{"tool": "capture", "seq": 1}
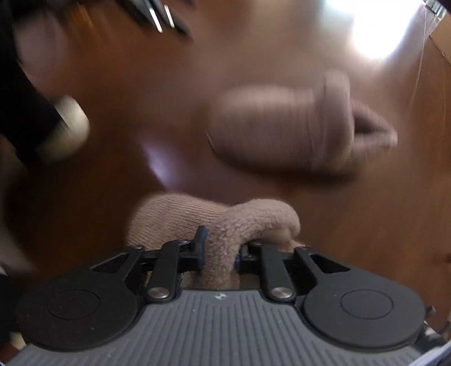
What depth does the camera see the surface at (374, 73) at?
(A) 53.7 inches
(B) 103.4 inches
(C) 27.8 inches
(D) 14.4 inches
(D) 14.4 inches
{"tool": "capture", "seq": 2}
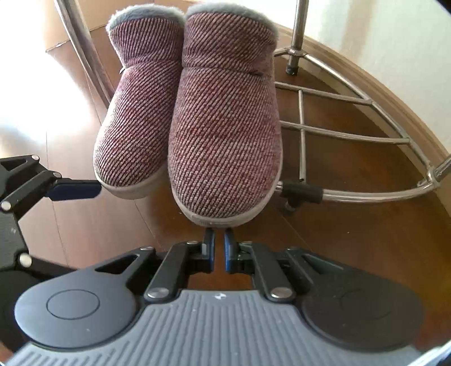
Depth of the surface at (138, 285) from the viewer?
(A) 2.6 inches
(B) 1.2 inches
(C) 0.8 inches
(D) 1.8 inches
(A) 2.6 inches
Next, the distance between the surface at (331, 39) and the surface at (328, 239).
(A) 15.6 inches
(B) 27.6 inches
(A) 15.6 inches
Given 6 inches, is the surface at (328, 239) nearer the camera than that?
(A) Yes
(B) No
(B) No
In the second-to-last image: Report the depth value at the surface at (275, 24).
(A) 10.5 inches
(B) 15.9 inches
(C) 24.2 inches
(B) 15.9 inches
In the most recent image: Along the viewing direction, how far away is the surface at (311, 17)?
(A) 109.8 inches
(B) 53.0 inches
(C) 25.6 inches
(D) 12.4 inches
(D) 12.4 inches
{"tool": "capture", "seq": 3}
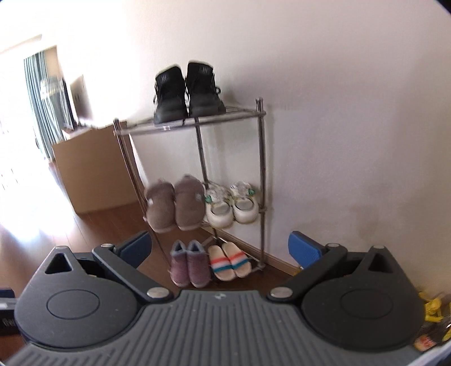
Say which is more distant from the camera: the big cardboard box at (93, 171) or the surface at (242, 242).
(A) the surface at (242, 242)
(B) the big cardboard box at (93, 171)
(B) the big cardboard box at (93, 171)
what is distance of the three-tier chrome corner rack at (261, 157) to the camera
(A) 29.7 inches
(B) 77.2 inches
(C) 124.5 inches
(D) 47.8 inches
(A) 29.7 inches
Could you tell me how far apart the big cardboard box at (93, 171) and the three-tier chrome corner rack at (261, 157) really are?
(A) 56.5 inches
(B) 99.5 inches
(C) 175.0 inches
(A) 56.5 inches
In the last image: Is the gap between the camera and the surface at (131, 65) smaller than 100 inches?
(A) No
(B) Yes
(B) Yes
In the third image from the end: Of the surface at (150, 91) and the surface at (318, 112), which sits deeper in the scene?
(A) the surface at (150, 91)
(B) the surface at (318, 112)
(A) the surface at (150, 91)
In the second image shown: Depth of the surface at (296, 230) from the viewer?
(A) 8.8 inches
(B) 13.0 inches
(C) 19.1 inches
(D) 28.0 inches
(A) 8.8 inches
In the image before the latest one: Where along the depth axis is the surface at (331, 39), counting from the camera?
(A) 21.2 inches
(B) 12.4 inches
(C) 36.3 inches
(B) 12.4 inches
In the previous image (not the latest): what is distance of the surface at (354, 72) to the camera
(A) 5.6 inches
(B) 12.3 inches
(B) 12.3 inches
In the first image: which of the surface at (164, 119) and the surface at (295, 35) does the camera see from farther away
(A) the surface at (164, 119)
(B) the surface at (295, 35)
(B) the surface at (295, 35)
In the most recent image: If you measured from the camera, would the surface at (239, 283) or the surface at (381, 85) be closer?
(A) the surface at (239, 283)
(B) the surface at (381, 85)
(B) the surface at (381, 85)
